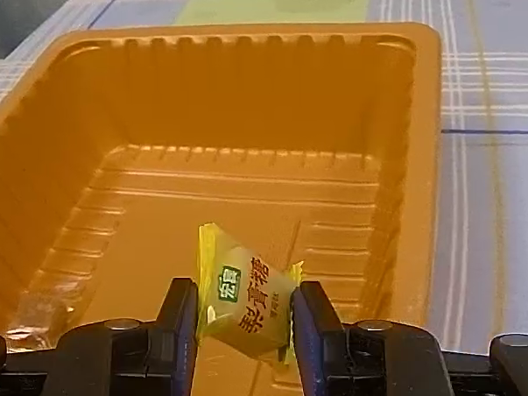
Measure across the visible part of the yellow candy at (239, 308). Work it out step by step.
Actual size ≈ 2.3 cm
Endpoints: (232, 348), (251, 250)
Size in pixels = √((251 − 232)² + (348 − 250)²) = 100 px
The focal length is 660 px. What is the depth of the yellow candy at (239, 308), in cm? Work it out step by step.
Depth = focal length × actual size / size in pixels = 660 × 2.3 / 100 = 15.2 cm
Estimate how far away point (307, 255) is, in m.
0.294
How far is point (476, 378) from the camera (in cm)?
8.7
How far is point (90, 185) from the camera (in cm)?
35.9
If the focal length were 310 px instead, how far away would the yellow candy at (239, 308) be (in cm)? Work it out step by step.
Depth = focal length × actual size / size in pixels = 310 × 2.3 / 100 = 7.1 cm
